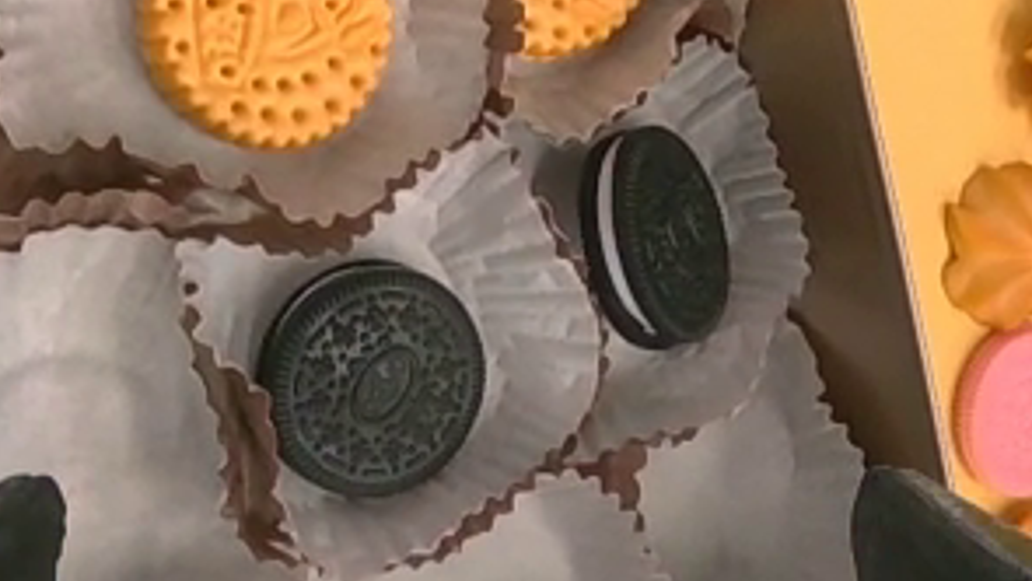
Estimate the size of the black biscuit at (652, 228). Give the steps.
Real size ≈ 4.3 cm
Edges: (633, 132), (676, 345)
Size in pixels = √((676 − 633)² + (345 − 132)²) = 217 px
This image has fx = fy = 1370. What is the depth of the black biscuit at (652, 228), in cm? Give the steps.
Depth = focal length × real size ÷ size in pixels = 1370 × 4.3 ÷ 217 = 27.1 cm
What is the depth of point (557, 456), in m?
0.276
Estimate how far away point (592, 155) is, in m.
0.271
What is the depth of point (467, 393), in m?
0.270
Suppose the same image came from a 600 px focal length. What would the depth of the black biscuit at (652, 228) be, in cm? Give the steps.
Depth = focal length × real size ÷ size in pixels = 600 × 4.3 ÷ 217 = 11.9 cm
